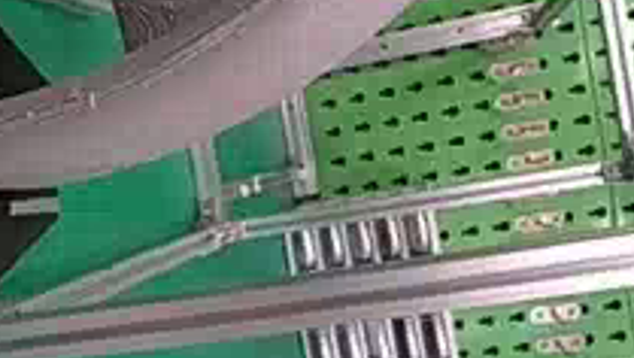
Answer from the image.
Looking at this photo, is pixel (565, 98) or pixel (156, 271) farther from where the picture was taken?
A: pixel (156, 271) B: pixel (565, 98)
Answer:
B: pixel (565, 98)
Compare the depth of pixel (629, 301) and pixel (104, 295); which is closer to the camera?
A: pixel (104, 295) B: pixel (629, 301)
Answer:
A: pixel (104, 295)
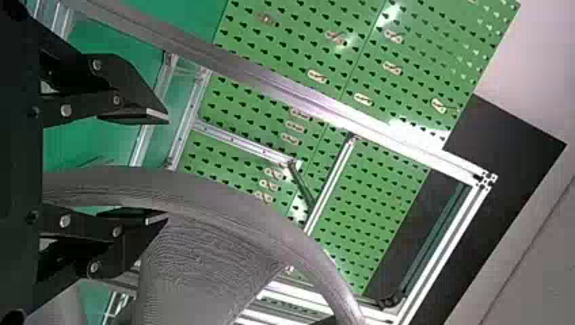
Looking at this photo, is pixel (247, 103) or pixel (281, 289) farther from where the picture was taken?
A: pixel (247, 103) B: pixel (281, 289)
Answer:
A: pixel (247, 103)
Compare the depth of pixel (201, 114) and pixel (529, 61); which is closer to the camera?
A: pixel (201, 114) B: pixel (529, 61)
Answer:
A: pixel (201, 114)
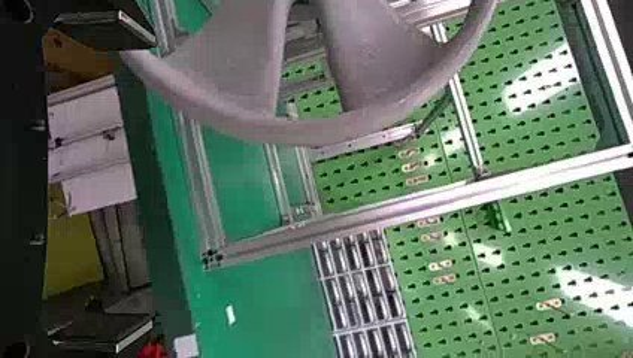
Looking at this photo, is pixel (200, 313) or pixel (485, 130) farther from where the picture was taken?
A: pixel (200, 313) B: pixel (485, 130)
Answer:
B: pixel (485, 130)
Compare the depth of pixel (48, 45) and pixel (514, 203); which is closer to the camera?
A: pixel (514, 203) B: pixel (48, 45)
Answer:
B: pixel (48, 45)
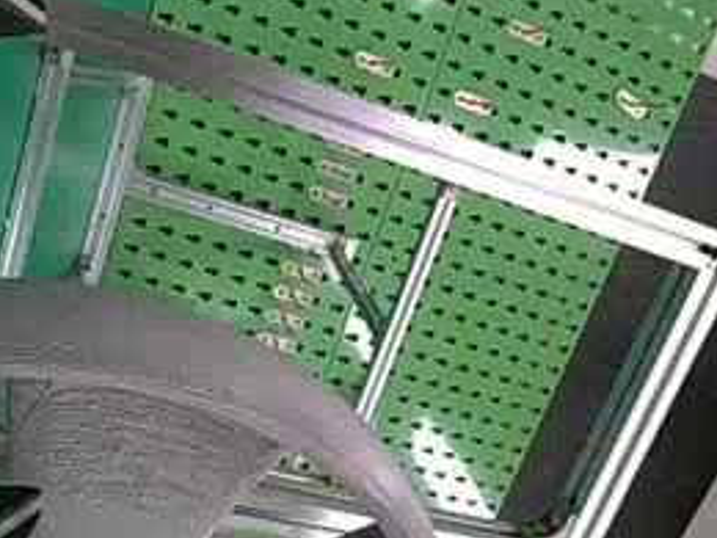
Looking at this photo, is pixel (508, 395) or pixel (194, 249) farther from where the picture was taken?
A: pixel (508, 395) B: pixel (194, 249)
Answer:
A: pixel (508, 395)
